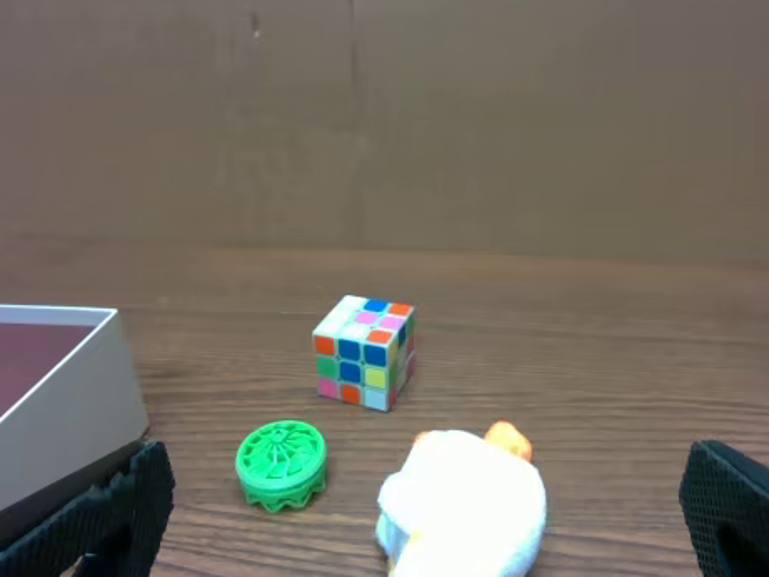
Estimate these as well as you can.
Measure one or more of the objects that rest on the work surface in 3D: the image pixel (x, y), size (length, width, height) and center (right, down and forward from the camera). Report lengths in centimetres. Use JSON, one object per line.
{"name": "green plastic toy", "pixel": [282, 464], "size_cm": [4.9, 4.9, 2.4], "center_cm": [-5.9, 10.8, 32.6]}

